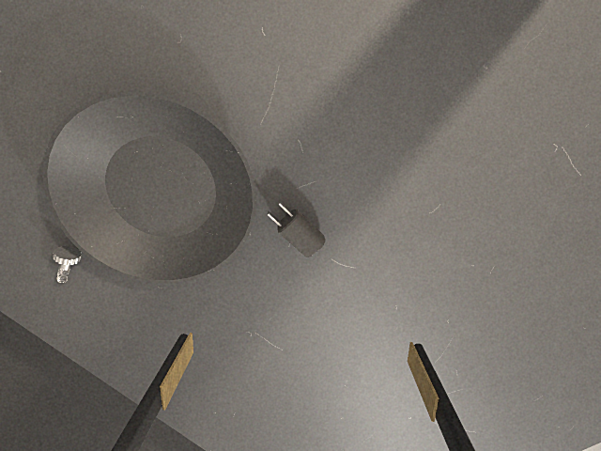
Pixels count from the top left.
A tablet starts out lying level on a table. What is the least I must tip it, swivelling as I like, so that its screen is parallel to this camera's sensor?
26°
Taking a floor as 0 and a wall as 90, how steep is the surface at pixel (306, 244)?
1°
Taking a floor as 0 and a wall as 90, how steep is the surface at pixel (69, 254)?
90°
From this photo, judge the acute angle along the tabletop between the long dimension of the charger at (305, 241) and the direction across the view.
47°
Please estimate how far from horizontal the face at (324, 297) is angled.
0°
